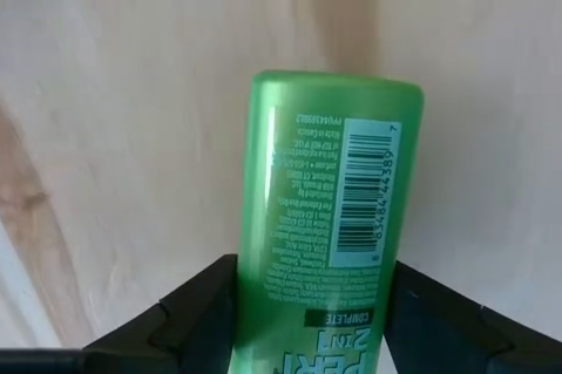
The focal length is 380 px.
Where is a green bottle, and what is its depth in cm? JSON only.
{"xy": [327, 235], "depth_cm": 7.8}
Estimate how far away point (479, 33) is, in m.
0.104
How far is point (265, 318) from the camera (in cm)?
8.4
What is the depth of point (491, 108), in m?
0.110
